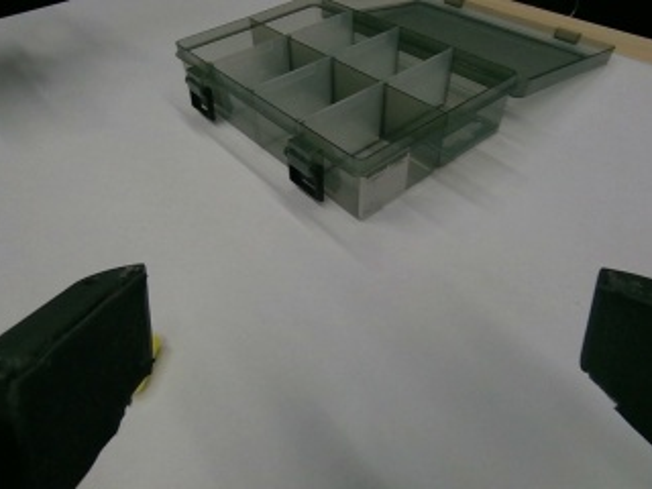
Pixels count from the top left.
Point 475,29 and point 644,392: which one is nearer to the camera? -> point 644,392
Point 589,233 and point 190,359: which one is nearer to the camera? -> point 190,359
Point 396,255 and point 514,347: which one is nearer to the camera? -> point 514,347
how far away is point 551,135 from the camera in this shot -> 11.3 inches
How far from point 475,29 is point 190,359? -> 14.3 inches
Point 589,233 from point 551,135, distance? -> 3.4 inches
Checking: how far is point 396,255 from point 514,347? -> 2.7 inches
